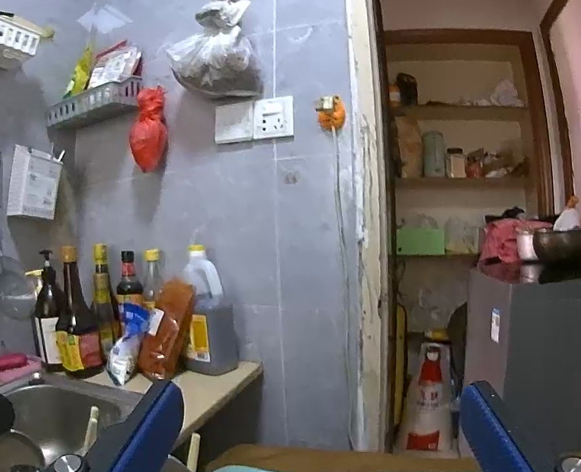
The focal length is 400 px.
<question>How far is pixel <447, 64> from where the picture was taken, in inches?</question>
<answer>76.4in</answer>
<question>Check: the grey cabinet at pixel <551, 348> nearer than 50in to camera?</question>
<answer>yes</answer>
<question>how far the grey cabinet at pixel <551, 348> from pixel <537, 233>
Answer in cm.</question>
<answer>41.1cm</answer>
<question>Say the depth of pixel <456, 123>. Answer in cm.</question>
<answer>194.7cm</answer>
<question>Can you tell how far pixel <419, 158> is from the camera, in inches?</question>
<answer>76.6in</answer>
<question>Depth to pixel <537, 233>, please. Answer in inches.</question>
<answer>45.3in</answer>
